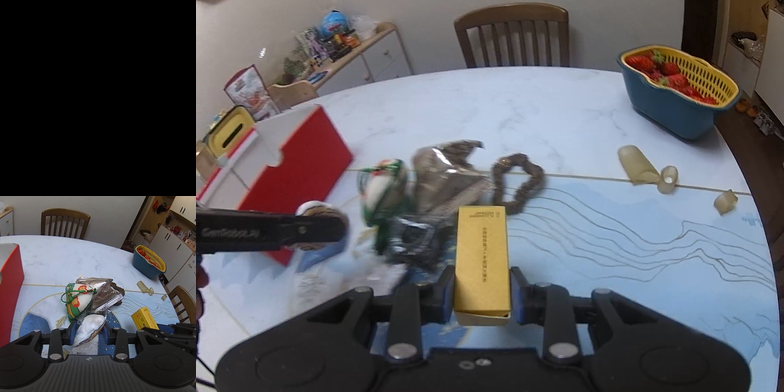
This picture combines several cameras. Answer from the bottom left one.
viewer distance to the red box at (4, 301)	15.3 centimeters
d(the red box at (4, 301), the surface at (176, 239))	240.7 centimeters
the silver snack bag at (103, 292) depth value	25.2 centimeters
measured distance the silver snack bag at (103, 292) to the green-and-white sachet at (77, 299)	6.7 centimeters
